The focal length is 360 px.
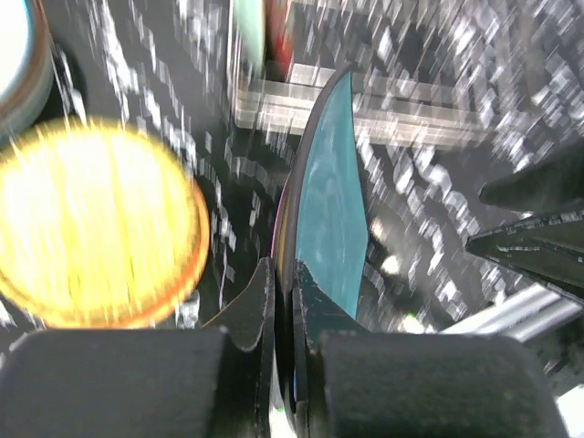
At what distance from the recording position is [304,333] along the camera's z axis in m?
0.07

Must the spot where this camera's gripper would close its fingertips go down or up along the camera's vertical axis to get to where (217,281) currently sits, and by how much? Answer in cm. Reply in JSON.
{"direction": "down", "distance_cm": 4.1}

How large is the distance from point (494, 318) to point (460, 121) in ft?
0.83

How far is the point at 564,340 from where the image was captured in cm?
43.2

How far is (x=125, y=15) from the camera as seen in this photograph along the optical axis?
0.40 meters

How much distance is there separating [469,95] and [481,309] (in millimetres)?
285

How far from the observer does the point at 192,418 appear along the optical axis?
0.03 metres

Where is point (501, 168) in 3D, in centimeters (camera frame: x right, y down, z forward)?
(27.8, -7.2, 47.1)

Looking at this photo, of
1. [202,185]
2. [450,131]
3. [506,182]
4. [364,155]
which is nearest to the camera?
[506,182]

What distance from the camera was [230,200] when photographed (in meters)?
0.38

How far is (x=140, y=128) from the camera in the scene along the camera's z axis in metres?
0.38

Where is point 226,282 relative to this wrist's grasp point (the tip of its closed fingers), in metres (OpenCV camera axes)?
(-0.066, 0.042, 0.216)

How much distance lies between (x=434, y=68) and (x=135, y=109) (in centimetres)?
38.4

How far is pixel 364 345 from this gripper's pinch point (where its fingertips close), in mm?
117

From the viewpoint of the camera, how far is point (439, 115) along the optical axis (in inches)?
18.23

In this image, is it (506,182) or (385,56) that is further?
(385,56)

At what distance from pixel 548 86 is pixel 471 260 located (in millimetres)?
307

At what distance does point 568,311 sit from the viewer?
436 millimetres

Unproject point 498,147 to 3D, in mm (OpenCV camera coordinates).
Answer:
(278, -101, 477)

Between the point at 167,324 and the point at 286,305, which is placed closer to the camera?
the point at 286,305

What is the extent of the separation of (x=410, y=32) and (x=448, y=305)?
36.3 cm

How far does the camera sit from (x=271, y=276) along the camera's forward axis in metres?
0.12

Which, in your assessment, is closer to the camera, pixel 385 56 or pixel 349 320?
pixel 349 320

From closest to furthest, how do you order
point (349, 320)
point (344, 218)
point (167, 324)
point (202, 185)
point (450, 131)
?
point (349, 320) < point (344, 218) < point (167, 324) < point (202, 185) < point (450, 131)

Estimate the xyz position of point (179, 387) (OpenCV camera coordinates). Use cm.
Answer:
(-1.0, 1.4, 3.1)

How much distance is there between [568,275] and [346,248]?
13.0 centimetres

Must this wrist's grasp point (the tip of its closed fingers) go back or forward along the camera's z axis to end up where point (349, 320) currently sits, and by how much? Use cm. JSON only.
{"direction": "back", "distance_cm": 6.5}
